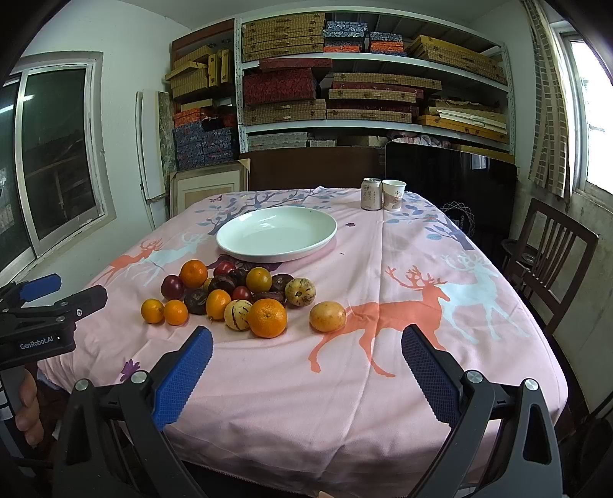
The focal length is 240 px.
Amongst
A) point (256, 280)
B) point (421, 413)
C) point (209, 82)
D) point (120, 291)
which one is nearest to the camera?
point (421, 413)

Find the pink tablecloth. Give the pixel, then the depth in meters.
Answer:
(345, 402), 0.183 meters

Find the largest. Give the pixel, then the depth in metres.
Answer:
(267, 318), 0.257 metres

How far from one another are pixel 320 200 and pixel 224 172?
97.9 centimetres

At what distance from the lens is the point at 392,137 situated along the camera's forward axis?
133.8 cm

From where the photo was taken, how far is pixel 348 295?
1.101 ft

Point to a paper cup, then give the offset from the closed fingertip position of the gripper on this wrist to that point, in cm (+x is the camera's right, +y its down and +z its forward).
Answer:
[394,195], offset (24.7, -22.5, 50.5)

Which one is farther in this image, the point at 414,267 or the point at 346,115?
the point at 346,115

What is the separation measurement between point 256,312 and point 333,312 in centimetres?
8.9

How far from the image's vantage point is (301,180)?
143.5cm

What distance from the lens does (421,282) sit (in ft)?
1.15

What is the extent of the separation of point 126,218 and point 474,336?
174.1cm

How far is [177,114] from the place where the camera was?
1.37 meters

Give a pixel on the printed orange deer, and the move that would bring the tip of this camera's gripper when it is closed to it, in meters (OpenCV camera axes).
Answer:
(383,322), offset (0.094, 0.041, 0.151)

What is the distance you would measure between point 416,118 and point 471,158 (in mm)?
430

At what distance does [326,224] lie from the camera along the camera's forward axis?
52.1 cm

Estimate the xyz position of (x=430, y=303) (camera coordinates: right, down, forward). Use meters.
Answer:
(0.176, 0.061, 0.305)

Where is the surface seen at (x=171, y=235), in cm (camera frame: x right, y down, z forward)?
(-37.4, -7.1, 56.7)

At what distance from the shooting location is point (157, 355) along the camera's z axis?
0.21 meters

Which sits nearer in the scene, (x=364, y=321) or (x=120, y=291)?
(x=364, y=321)

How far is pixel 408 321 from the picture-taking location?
0.28m
